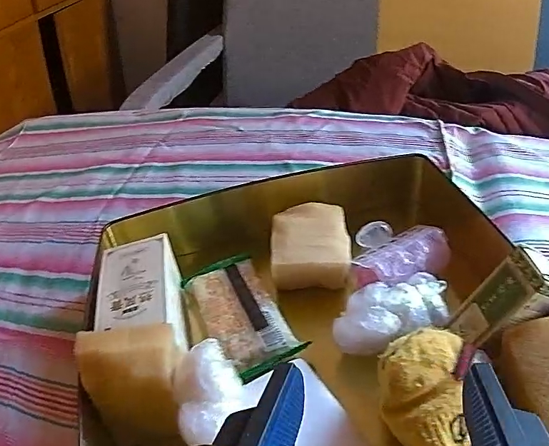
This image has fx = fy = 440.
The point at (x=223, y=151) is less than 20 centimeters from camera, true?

No.

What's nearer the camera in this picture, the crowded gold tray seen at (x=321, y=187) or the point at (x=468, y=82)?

crowded gold tray seen at (x=321, y=187)

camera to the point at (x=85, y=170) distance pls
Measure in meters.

0.522

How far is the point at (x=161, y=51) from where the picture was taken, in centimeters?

134.8

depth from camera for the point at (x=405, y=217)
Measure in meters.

0.370

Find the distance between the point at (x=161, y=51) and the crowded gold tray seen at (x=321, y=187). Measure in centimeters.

120.3

